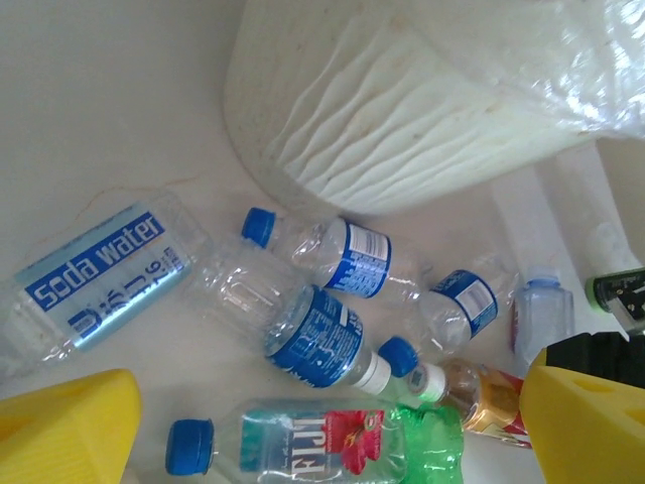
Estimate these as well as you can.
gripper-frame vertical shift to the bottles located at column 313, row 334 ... down: 4 in
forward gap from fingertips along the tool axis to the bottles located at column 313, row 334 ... 5 in
